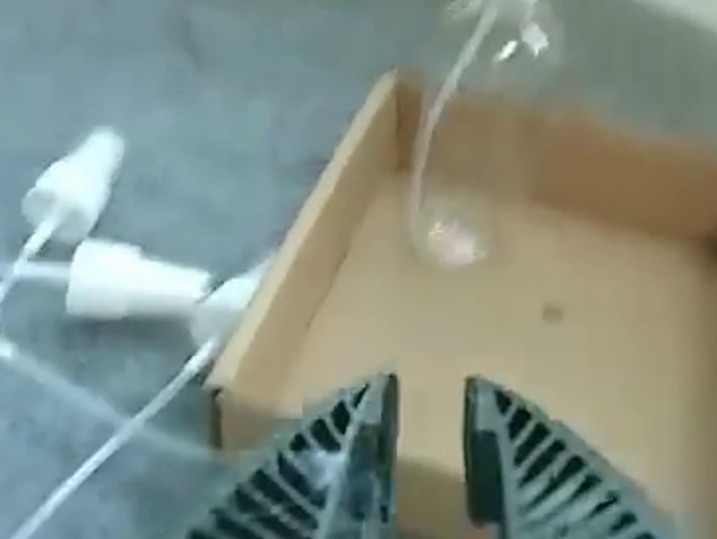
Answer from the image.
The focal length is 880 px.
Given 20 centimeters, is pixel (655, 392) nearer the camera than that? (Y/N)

N.

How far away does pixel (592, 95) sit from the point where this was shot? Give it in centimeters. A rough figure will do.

Roughly 40 centimeters.

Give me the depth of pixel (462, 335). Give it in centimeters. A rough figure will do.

Roughly 30 centimeters.

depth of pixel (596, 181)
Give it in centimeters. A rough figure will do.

Roughly 33 centimeters.

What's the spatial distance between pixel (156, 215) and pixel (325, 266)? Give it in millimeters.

Roughly 70 millimeters.

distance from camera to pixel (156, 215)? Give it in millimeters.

Roughly 329 millimeters.

